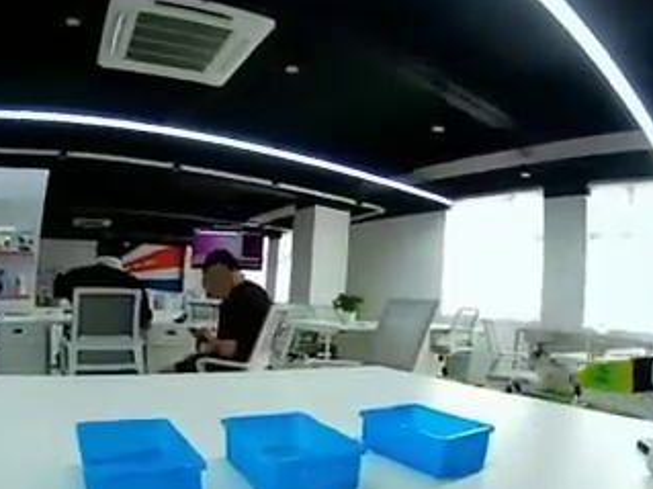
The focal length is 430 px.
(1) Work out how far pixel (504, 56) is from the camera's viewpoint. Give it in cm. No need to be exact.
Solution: approx. 253 cm
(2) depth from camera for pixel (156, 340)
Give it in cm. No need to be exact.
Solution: approx. 281 cm
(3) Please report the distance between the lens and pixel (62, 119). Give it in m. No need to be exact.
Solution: approx. 3.09 m
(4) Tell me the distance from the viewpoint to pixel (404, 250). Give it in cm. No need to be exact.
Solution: approx. 506 cm
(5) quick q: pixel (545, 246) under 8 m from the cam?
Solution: yes
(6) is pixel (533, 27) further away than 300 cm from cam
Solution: no
